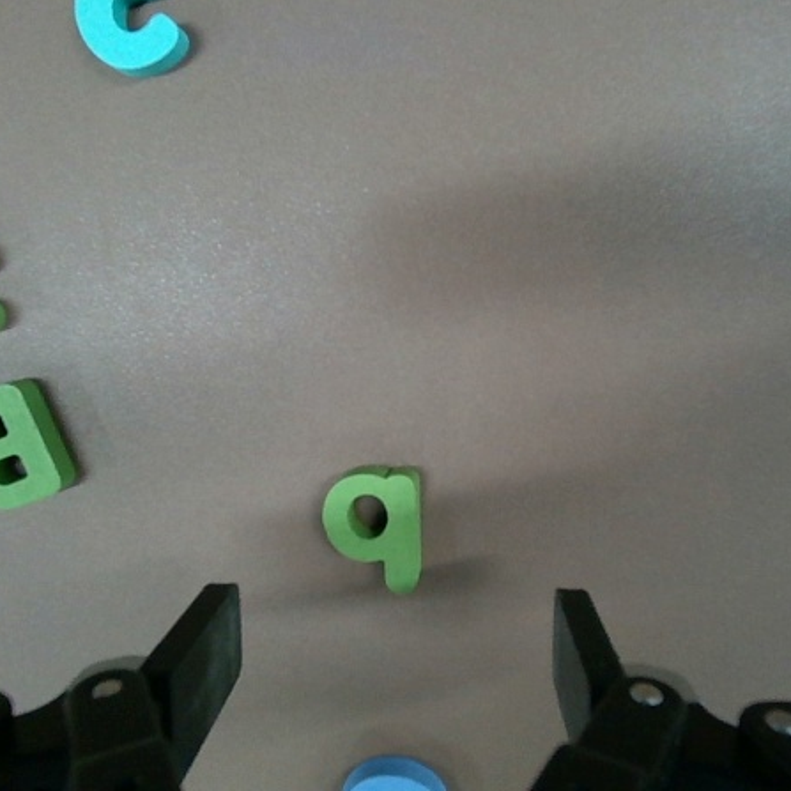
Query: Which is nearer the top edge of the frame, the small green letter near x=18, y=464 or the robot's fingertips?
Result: The small green letter near x=18, y=464.
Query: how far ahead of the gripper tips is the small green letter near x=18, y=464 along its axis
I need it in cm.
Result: 2.2 cm.
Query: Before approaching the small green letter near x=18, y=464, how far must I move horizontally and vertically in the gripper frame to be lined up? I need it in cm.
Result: 10.3 cm to the left / 3.6 cm up.
